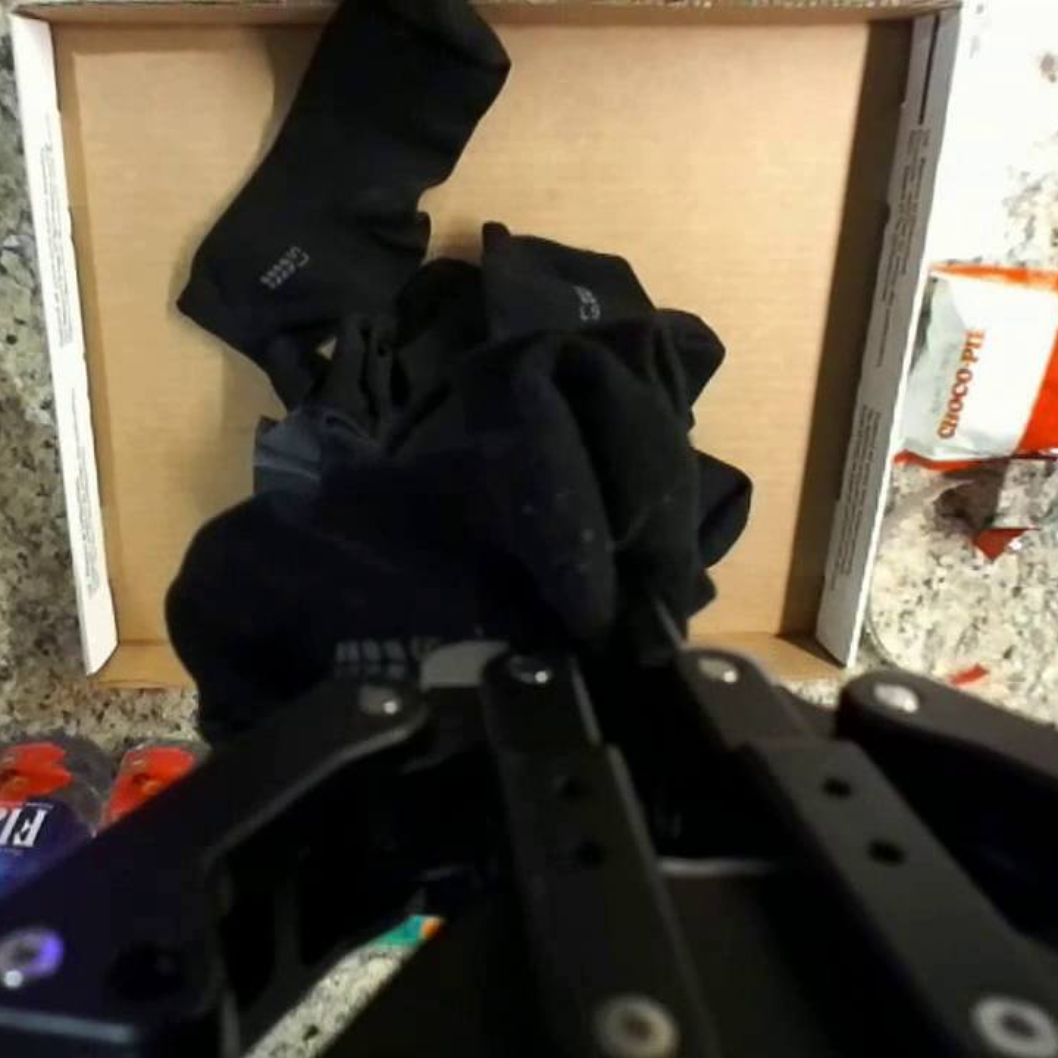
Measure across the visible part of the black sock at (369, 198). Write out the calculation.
Actual size ≈ 8.2 cm
Edges: (273, 143), (428, 232)
Size in pixels = √((428 - 273)² + (232 - 143)²) = 179 px
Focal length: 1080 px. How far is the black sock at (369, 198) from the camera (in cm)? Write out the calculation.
Depth = focal length × actual size / size in pixels = 1080 × 8.2 / 179 = 49.5 cm
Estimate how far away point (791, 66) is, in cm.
48.7
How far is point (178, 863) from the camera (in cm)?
9.4
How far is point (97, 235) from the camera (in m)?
0.52
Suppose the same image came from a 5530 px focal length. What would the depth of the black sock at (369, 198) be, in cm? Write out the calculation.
Depth = focal length × actual size / size in pixels = 5530 × 8.2 / 179 = 253.3 cm
